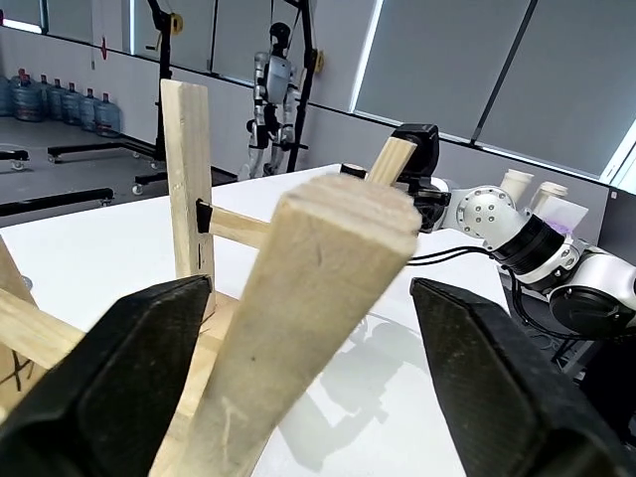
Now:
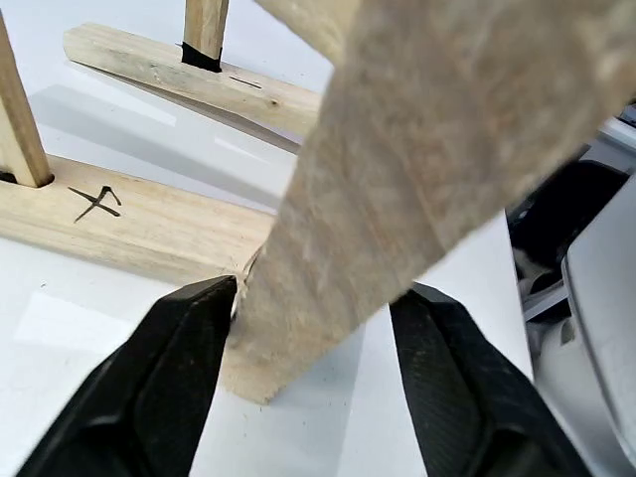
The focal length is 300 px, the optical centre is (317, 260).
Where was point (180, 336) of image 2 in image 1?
on the gripper
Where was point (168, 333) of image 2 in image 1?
on the gripper
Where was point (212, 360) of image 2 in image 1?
on the gripper
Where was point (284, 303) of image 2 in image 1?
moved
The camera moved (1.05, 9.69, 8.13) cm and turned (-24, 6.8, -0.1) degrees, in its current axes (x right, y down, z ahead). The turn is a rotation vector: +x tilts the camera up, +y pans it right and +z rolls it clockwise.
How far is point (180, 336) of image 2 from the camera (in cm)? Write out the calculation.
Match in image 1: it moves with the camera, so can't triangulate
Depth ≈ 6.3 cm
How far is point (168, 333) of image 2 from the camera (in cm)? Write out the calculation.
Match in image 1: it moves with the camera, so can't triangulate
Depth ≈ 6.1 cm
